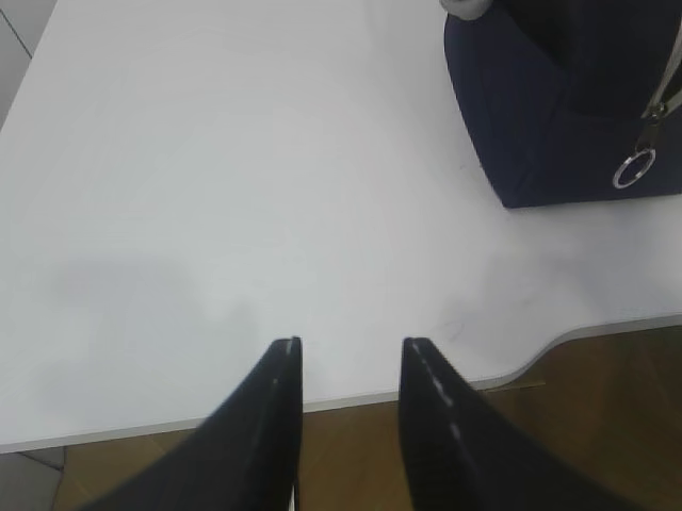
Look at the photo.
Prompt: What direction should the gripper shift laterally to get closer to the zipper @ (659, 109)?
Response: right

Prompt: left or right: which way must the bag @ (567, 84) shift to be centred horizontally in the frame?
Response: left

